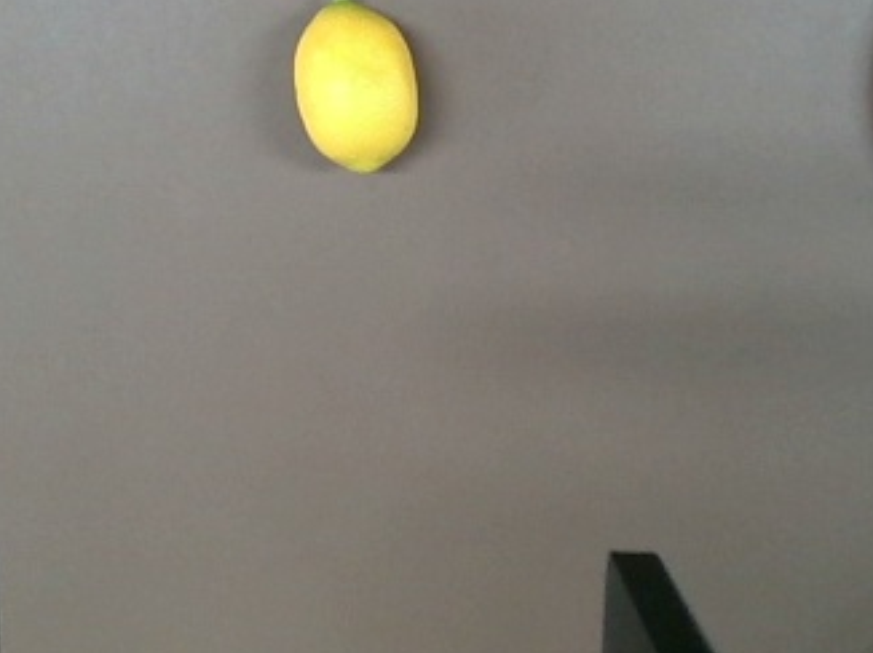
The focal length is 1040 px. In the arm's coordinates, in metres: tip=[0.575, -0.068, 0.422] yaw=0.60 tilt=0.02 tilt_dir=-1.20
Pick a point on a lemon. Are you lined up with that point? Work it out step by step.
Lemon: at (360, 81)
Where the gripper would land: (353, 241)
Gap right in the picture ≈ 0.006 m
Gap up in the picture ≈ 0.088 m
Picture right, in the arm's axes = (cos(yaw), sin(yaw)) = (cos(0.60), sin(0.60)) = (0.825, 0.565)
Picture up, in the arm's axes = (-sin(yaw), cos(yaw)) = (-0.565, 0.825)
Move = gap right · picture right + gap up · picture up = 0.006 · (0.825, 0.565) + 0.088 · (-0.565, 0.825) = (-0.045, 0.076) m
Goal = tip + move = (0.575, -0.068) + (-0.045, 0.076) = (0.530, 0.008) m
Distance to move = √((-0.045)² + 0.076²) = 0.088 m
Lined up (within 0.02 m)? 0.088 ≥ 0.02, so no
